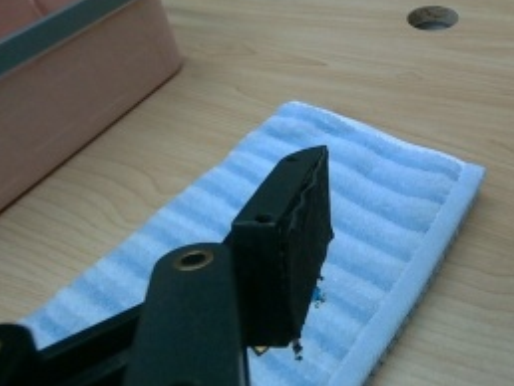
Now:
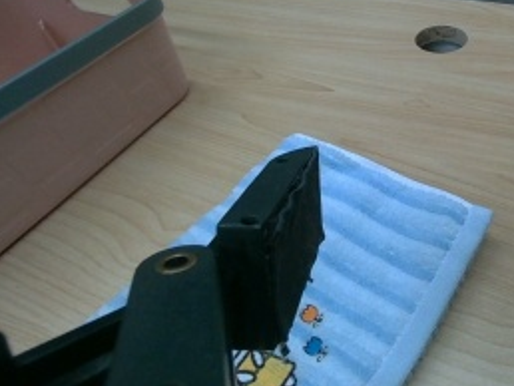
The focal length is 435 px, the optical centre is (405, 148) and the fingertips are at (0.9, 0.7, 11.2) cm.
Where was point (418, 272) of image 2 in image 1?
[413, 225]
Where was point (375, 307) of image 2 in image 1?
[371, 257]
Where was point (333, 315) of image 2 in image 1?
[331, 265]
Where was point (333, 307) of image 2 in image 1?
[330, 258]
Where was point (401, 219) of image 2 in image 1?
[396, 178]
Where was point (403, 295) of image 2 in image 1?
[399, 246]
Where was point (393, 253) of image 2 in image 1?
[389, 209]
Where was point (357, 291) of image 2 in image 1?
[354, 244]
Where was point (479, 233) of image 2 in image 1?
[472, 188]
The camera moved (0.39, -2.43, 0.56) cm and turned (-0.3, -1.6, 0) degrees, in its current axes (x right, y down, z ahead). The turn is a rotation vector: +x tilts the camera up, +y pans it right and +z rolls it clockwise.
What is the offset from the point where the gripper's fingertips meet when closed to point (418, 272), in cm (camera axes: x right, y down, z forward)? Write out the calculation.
In image 1: (413, 225)
Lens distortion: small
Without the rotation = (413, 225) rotated by (0.3, 1.6, 0) degrees = (425, 223)
Parallax in y = 223 - 272 = -49 px
Pixels from centre = 223 - 148 = 75 px
Depth = (focal length * move down - pixels from centre * move ahead) / parallax = (435 * (-2.43) - 75 * 0.56) / (-49) = (-1057.05 - 42) / (-49) = -1099.05 / (-49) = 22.4 cm
Right of the camera = (x - centre x) * depth / focal length = (418 - 405) * 22.4 / 435 = 0.7 cm
Down from the camera = (y - centre y) * depth / focal length = (272 - 148) * 22.4 / 435 = 6.4 cm
Offset = (right, down, depth) - fingertips = (0.7, 6.4, 22.4) - (0.9, 0.7, 11.2) = (-0.2, 5.7, 11.2) cm
Between the fingers? no
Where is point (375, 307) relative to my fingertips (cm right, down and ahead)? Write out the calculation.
In image 1: (371, 257)
Lens distortion: small
Without the rotation = (371, 257) rotated by (0.3, 1.6, 0) degrees = (383, 254)
Parallax in y = 254 - 307 = -53 px
Pixels from centre = 254 - 148 = 106 px
Depth = (focal length * move down - pixels from centre * move ahead) / parallax = (435 * (-2.43) - 106 * 0.56) / (-53) = (-1057.05 - 59.36) / (-53) = -1116.41 / (-53) = 21.1 cm
Right of the camera = (x - centre x) * depth / focal length = (375 - 405) * 21.1 / 435 = -1.5 cm
Down from the camera = (y - centre y) * depth / focal length = (307 - 148) * 21.1 / 435 = 7.7 cm
Offset = (right, down, depth) - fingertips = (-1.5, 7.7, 21.1) - (0.9, 0.7, 11.2) = (-2.4, 7.0, 9.9) cm
Between the fingers? no
